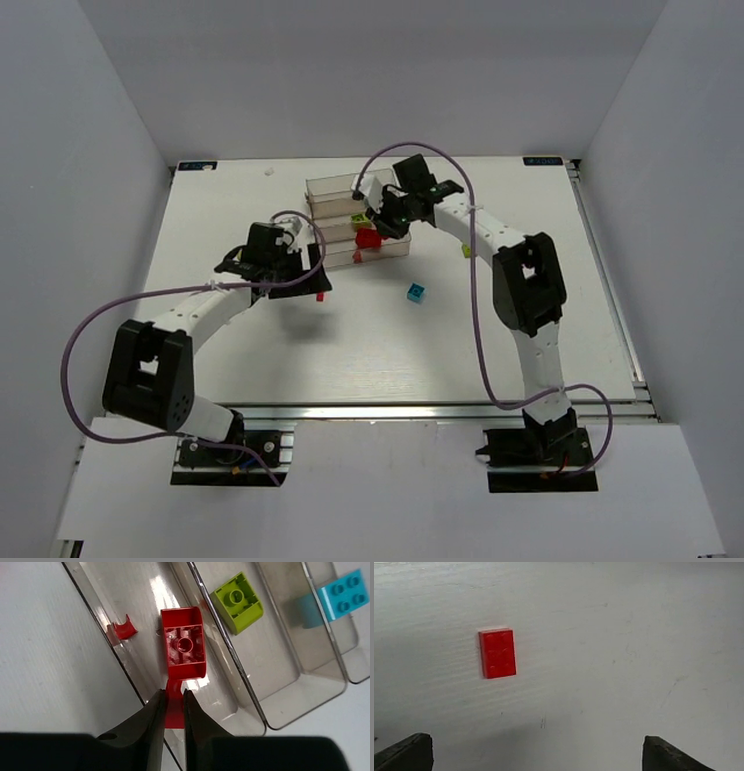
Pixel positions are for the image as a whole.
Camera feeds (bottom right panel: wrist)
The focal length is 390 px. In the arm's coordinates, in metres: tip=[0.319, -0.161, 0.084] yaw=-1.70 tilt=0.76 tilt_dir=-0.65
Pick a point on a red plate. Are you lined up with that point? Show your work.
Red plate: at (497, 652)
Where the gripper would land if lowered straight down: (485, 703)
Offset right in the picture ~ 0.005 m
Offset up in the picture ~ 0.028 m
Picture right, in the arm's axes = (cos(yaw), sin(yaw)) = (cos(-1.70), sin(-1.70)) = (-0.129, -0.992)
Picture up, in the arm's axes = (-sin(yaw), cos(yaw)) = (0.992, -0.129)
Move = offset right * picture right + offset up * picture up = 0.005 * (-0.129, -0.992) + 0.028 * (0.992, -0.129) = (0.027, -0.009) m
New position = tip + move = (0.319, -0.161) + (0.027, -0.009) = (0.346, -0.170) m
Length of the move = sqrt(0.027**2 + (-0.009)**2) = 0.028 m
Lined up (within 0.02 m)? 0.028 >= 0.02, so no
